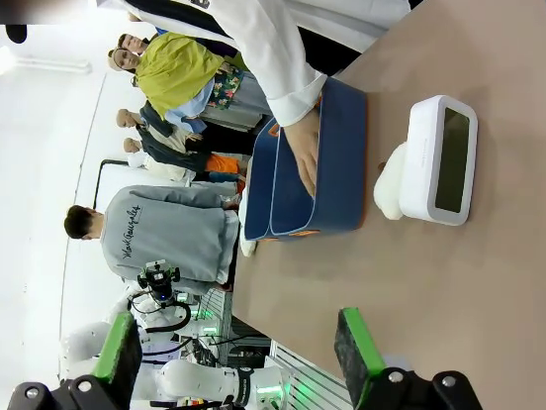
- What's the distance from my viewpoint to the lone plush @ [393, 186]?
- 40.7cm
- So how far is the lone plush @ [393, 186] from the basket wall @ [338, 163]?
- 16.0cm
- please estimate depth for the basket wall @ [338, 163]
- 55.6cm
- Need depth of pixel [151, 60] from the camera.
- 203.6cm
- What's the camera depth reading for pixel [309, 204]?
- 74.2cm
- Am I right that pixel [233, 237] is closer to the camera than pixel [389, 176], or not? Reply YES or NO.
- NO
- Find the distance between pixel [389, 176] and pixel [151, 60].
- 204.6cm
- Identify the one closer to the camera: pixel [60, 227] or pixel [357, 336].
- Pixel [357, 336]
